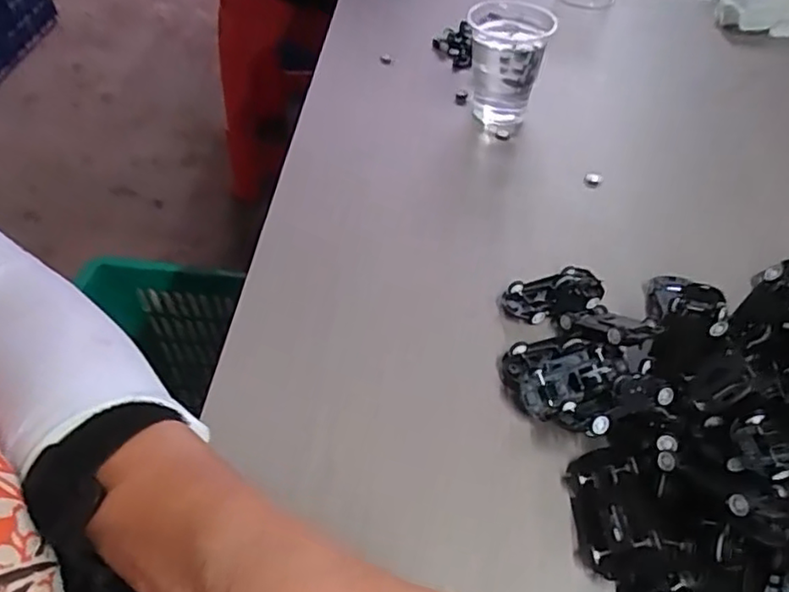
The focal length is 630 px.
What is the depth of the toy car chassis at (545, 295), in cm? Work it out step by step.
Opposite edges: (501, 310), (602, 283)
True span ~ 6.4 cm
Span in the image = sqrt((602 - 501)**2 + (310 - 283)**2) = 105 px
Depth = focal length * true span / span in the image = 630 * 6.4 / 105 = 38.4 cm
